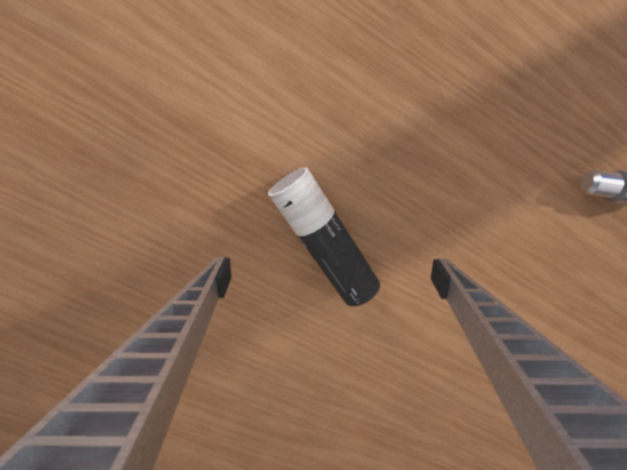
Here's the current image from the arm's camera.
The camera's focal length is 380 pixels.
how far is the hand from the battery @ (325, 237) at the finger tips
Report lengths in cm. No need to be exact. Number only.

2

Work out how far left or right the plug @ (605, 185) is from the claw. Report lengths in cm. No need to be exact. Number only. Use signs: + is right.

12

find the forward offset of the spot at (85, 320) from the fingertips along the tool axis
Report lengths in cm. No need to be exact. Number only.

4

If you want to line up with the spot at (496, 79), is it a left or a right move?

right

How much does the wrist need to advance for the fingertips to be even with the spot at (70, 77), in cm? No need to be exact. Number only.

4

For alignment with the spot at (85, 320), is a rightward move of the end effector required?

Nope.

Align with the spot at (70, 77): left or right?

left

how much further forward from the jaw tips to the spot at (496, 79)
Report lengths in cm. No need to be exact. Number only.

4

